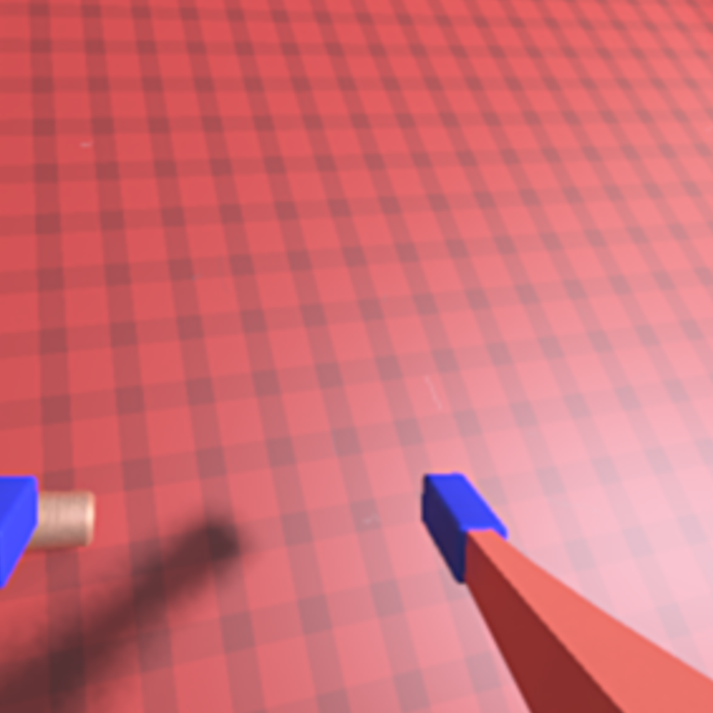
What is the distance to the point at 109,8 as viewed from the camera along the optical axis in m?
0.17

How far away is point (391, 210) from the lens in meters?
0.18

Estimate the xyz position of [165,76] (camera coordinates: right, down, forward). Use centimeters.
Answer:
(-5.6, -8.3, 16.7)

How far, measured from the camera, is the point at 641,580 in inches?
6.36

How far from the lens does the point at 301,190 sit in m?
0.17

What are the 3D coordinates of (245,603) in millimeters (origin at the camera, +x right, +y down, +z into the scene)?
(-23, 47, 129)

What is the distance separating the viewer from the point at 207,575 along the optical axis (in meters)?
0.13

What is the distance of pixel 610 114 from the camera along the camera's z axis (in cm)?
22.6

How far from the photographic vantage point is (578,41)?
0.780 feet

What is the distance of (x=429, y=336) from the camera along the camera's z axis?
16.6 cm

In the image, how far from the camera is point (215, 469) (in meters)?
0.14
